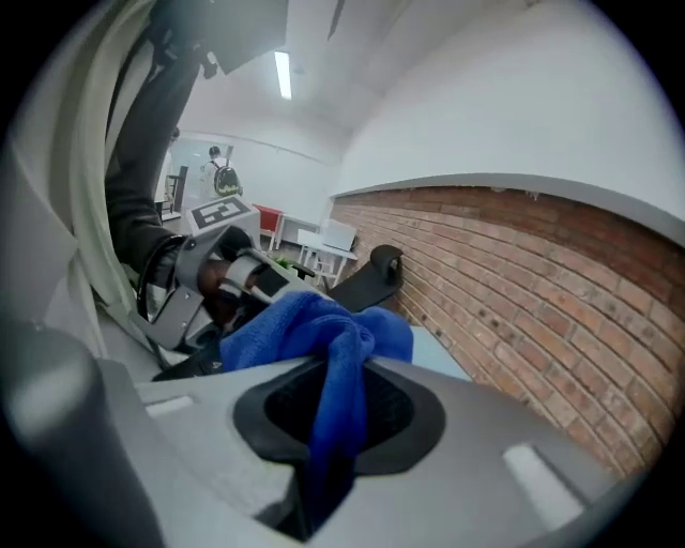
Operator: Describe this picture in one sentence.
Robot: A wide-angle view from a gripper shows a blue cloth in front of it, with a mechanical device beside a brick wall and people further back in a white room.
Operator: Compute the depth of the surface at column 447, row 277 in camera coordinates. In metres, please.
Robot: ~0.65 meters
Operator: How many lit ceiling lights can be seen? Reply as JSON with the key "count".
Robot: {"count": 1}
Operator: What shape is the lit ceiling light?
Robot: A long, narrow rectangle
Operator: dist the crumpled bright blue microfibre cloth at column 311, row 325 to the surface at column 292, row 167 (metres)?
Robot: ~4.05 meters
